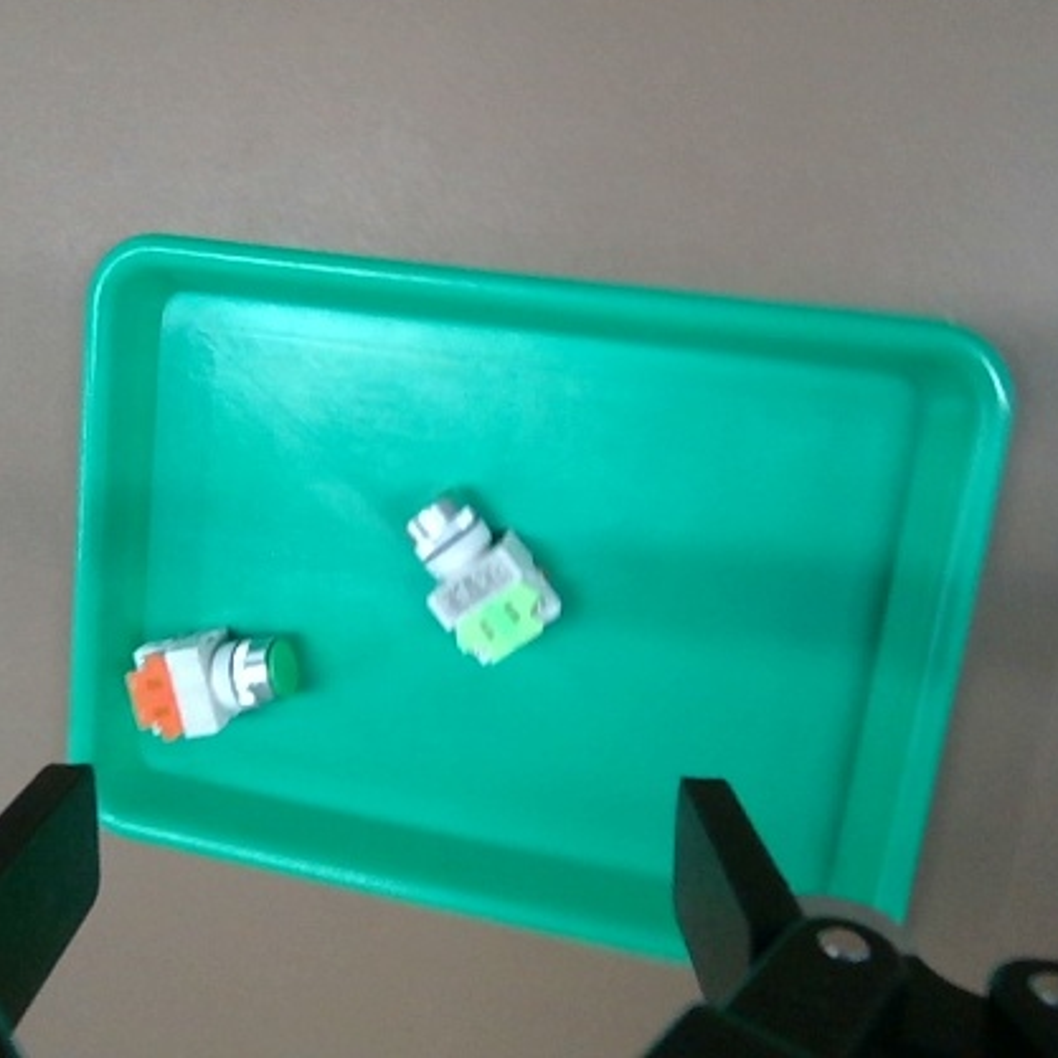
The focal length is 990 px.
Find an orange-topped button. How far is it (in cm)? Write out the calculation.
Location: (209, 683)
Endpoints: (129, 701), (295, 664)
Span in pixels = √((295 − 129)² + (701 − 664)²) = 170 px
Real span ≈ 6.8 cm
Distance from the camera = focal length × real span ÷ span in pixels = 990 × 6.8 ÷ 170 = 39.6 cm
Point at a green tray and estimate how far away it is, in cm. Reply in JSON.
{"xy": [950, 602], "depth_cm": 33.9}
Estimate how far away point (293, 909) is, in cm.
43.3
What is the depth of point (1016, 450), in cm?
34.9
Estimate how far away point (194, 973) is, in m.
0.448
